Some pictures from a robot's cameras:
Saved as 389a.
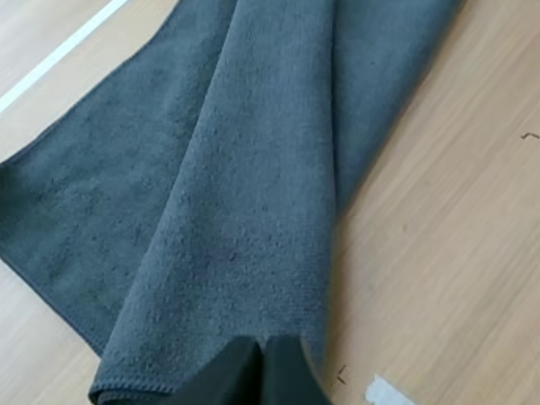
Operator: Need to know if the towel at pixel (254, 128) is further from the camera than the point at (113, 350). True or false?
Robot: true
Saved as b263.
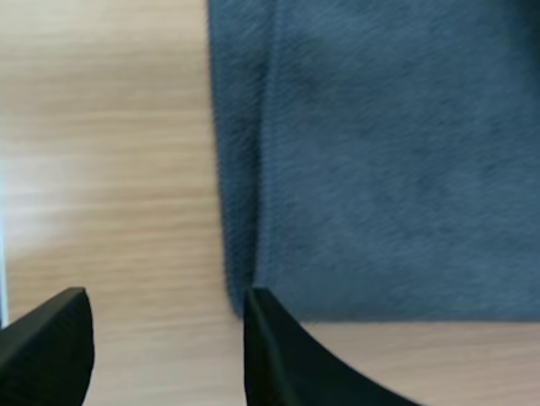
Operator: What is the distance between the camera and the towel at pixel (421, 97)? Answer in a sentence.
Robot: From the lens, the towel at pixel (421, 97) is about 18.5 centimeters away.
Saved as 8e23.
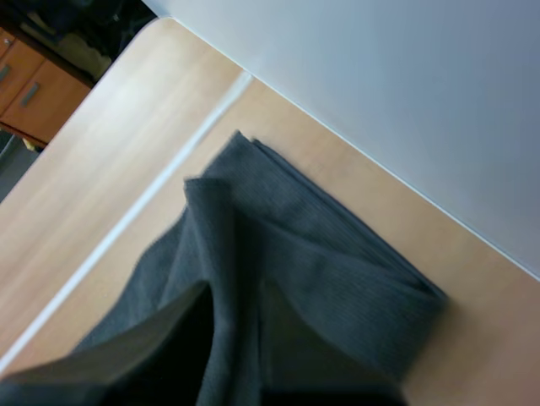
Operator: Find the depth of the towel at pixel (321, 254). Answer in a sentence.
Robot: The towel at pixel (321, 254) is at a depth of 18.5 centimeters.
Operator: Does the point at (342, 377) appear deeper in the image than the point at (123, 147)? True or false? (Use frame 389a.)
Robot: false
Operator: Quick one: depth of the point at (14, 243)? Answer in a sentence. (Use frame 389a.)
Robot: Relative to the camera, the point at (14, 243) sits at a depth of 36.5 centimeters.
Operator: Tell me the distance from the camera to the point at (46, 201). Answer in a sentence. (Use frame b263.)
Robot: From where the picture was taken, the point at (46, 201) is about 15.6 centimeters away.
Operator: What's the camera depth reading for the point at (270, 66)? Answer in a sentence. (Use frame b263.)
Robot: From the lens, the point at (270, 66) is about 16.9 centimeters away.
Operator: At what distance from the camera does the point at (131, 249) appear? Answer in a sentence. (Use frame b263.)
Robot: The camera depth at the point at (131, 249) is 16.6 centimeters.
